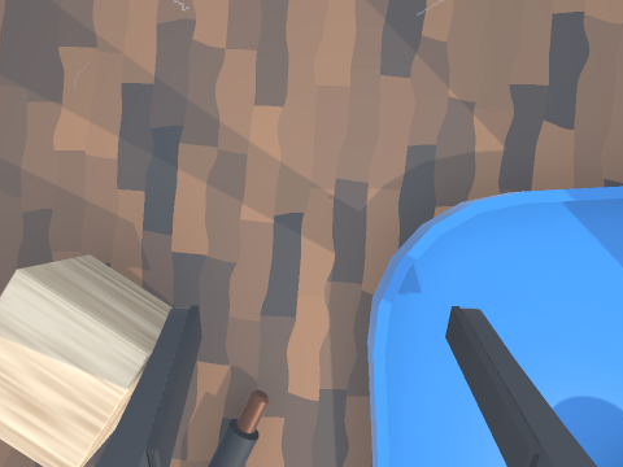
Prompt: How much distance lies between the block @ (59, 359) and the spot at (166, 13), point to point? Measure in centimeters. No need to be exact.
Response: 9 cm

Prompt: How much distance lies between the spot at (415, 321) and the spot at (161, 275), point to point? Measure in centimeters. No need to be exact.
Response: 7 cm

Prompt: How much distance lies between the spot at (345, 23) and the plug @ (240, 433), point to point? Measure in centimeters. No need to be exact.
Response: 11 cm

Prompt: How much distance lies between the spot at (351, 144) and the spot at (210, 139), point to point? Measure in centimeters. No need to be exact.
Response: 4 cm

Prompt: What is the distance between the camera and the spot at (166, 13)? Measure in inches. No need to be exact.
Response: 5 in

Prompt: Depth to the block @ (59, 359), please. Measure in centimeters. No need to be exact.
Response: 9 cm

